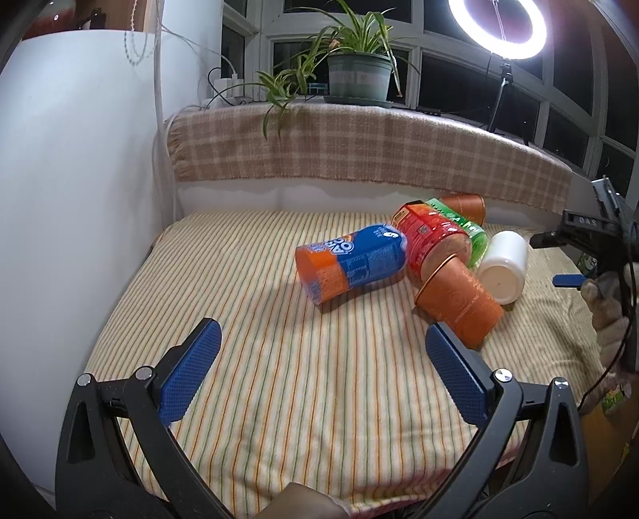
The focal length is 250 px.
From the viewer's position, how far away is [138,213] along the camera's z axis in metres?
0.350

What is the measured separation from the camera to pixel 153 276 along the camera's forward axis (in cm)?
29.8

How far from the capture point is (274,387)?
0.189 m

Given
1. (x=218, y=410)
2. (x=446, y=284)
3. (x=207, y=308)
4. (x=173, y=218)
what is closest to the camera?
(x=218, y=410)

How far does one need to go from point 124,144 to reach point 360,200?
0.440 metres

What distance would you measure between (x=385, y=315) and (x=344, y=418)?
0.127 meters

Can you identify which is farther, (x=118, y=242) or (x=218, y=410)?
(x=118, y=242)

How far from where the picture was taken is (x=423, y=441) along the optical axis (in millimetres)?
144

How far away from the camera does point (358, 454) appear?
0.460ft

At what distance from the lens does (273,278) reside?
0.305m

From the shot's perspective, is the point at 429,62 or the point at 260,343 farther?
the point at 429,62

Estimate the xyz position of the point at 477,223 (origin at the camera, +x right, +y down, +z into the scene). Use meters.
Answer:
(0.299, -0.058, 0.397)

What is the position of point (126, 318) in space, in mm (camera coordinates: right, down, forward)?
(-246, 83, 232)

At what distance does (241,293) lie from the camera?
0.282 metres

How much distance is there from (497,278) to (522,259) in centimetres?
5.0

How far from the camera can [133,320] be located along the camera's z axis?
0.762 ft

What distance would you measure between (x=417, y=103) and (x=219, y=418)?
50.45 inches

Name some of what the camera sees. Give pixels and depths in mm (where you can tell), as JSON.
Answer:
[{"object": "plaid-covered ledge", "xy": [359, 151], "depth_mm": 395}, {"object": "red can", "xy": [429, 239], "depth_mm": 260}, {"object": "orange cup", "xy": [459, 305], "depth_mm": 209}, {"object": "ring light", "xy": [497, 24]}, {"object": "green can", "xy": [478, 240], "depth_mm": 305}, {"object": "white cup", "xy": [504, 266], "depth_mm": 235}]
